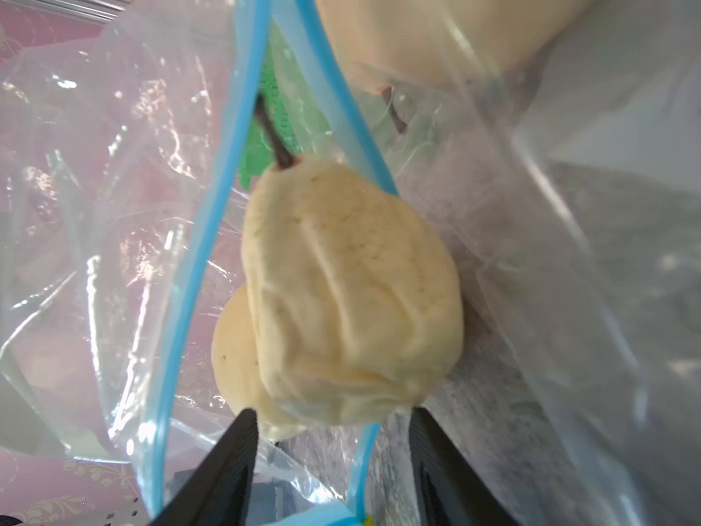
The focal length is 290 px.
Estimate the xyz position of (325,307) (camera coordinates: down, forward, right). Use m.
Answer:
(0.011, 0.080, -0.007)

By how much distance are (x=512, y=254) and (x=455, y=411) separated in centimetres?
5.6

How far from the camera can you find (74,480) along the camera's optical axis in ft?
1.938

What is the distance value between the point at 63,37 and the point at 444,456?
0.923 m

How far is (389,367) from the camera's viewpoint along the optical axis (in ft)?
0.263

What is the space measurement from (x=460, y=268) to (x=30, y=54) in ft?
2.930

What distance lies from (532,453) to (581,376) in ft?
0.081

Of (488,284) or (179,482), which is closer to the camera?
(488,284)

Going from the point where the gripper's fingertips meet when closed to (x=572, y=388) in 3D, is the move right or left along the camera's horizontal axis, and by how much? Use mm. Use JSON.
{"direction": "right", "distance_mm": 57}

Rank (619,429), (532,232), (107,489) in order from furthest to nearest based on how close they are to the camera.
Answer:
(107,489) > (532,232) > (619,429)

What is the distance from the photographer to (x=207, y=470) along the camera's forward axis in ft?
0.219

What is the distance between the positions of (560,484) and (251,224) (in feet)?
0.321

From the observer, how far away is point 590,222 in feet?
0.230

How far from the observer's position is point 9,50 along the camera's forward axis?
533 mm

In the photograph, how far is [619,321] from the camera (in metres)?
0.065

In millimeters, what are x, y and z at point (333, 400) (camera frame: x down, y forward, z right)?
(35, 82, -5)

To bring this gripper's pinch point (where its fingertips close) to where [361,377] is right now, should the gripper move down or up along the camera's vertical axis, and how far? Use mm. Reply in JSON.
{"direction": "up", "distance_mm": 21}

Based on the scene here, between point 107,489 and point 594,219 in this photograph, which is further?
point 107,489

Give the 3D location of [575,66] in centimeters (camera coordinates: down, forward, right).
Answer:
(-4.3, 7.3, 5.3)

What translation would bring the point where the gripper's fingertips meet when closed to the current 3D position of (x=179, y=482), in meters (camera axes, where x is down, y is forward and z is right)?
(0.223, 0.285, -0.223)

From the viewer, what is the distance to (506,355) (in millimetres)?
90

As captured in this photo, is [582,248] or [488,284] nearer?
[582,248]

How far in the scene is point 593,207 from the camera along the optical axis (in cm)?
7.0

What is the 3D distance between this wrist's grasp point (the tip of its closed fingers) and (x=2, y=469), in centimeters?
89.5

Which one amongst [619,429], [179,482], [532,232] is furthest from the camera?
[179,482]

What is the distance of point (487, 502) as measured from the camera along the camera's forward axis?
0.063m

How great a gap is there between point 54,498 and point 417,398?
35.69 inches
